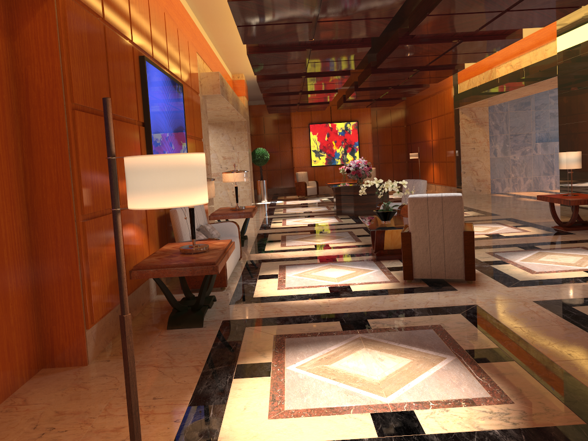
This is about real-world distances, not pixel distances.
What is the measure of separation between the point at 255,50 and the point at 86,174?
5641 millimetres

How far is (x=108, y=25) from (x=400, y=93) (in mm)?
12425

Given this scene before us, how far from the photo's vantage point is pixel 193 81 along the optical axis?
852 centimetres

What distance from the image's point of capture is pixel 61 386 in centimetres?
335

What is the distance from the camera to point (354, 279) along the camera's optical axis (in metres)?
5.80

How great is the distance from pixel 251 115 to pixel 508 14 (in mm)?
16215

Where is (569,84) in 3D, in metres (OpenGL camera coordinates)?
(5.15, 2.17, -9.53)

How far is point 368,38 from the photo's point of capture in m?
8.81

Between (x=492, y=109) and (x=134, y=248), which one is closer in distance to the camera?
(x=134, y=248)

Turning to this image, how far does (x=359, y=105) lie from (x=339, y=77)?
22.6 feet

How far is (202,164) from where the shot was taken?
191 centimetres

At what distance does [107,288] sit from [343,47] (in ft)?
20.6

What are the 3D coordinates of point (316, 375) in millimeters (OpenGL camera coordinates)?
(143, -1130, -3285)

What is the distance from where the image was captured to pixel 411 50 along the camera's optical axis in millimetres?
9339

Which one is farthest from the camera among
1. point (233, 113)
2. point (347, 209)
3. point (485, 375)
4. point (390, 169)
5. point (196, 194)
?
point (390, 169)

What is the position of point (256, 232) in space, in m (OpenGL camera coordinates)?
(-0.76, -0.66, -10.26)

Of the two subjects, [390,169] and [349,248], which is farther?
[390,169]

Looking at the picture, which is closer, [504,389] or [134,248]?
[504,389]

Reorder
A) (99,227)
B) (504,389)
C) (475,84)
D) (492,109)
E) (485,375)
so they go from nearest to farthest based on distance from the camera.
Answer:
(504,389) < (485,375) < (99,227) < (475,84) < (492,109)

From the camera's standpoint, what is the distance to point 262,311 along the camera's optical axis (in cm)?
477

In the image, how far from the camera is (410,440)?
2.47 meters

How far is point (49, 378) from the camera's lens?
350 cm

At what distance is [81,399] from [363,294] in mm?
2871
